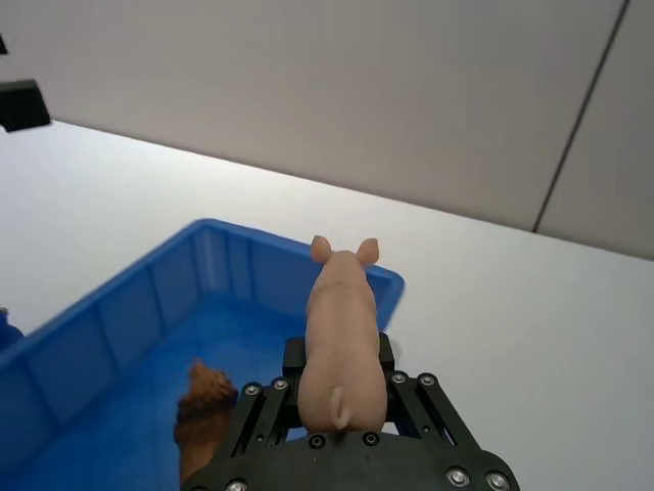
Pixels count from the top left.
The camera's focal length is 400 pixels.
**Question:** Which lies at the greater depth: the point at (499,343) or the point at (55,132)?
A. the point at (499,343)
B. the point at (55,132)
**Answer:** B.

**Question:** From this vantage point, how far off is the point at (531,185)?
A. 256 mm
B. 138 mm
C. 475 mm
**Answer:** C.

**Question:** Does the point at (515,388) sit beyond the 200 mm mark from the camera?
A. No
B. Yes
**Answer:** B.

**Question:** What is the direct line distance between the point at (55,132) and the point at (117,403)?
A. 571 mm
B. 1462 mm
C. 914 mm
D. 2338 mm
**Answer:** A.

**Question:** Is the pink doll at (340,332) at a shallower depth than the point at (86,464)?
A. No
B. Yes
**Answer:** B.

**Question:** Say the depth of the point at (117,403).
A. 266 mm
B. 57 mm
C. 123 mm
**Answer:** A.

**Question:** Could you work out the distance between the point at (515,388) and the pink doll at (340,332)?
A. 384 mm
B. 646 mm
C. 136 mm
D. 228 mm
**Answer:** D.

